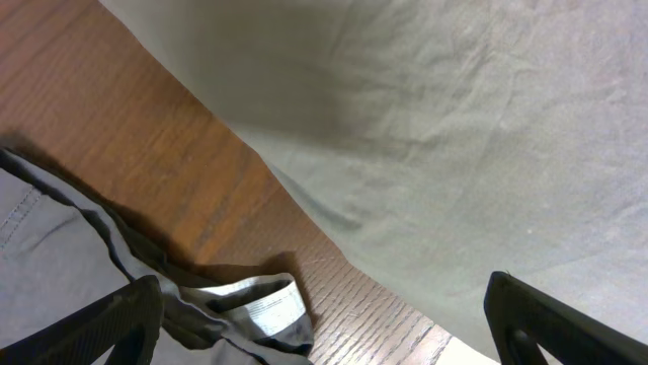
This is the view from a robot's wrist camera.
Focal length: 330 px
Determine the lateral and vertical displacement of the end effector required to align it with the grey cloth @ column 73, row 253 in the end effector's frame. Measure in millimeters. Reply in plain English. To center the grey cloth @ column 73, row 253 on the tool axis, the gripper moves 186 millimetres left and 79 millimetres down.
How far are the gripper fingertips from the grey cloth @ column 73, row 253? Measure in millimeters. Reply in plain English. The separation between the fingertips and the grey cloth @ column 73, row 253 measures 238 millimetres.
